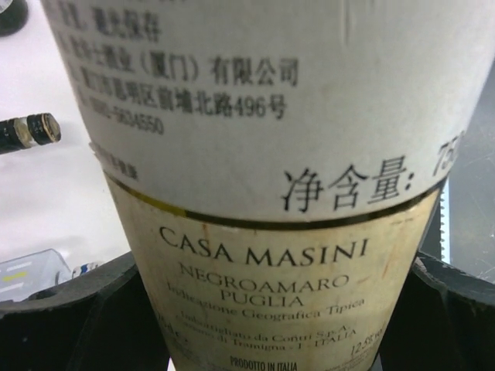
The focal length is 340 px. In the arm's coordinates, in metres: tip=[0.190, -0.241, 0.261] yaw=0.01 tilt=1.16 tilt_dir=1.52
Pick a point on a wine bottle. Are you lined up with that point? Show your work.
Wine bottle: at (278, 111)
Where the gripper would land if lowered straight down: (275, 228)
Gap right in the picture ~ -0.014 m
Gap up in the picture ~ -0.003 m
Picture right, in the arm's axes = (cos(yaw), sin(yaw)) = (cos(0.01), sin(0.01)) = (1.000, 0.010)
Picture up, in the arm's axes = (-sin(yaw), cos(yaw)) = (-0.010, 1.000)
Move = gap right * picture right + gap up * picture up = -0.014 * (1.000, 0.010) + (-0.003) * (-0.010, 1.000) = (-0.014, -0.003) m
Goal = tip + move = (0.190, -0.241) + (-0.014, -0.003) = (0.176, -0.244) m
Length of the move = sqrt((-0.014)**2 + (-0.003)**2) = 0.014 m
Lined up (within 0.02 m)? 0.014 < 0.02, so yes
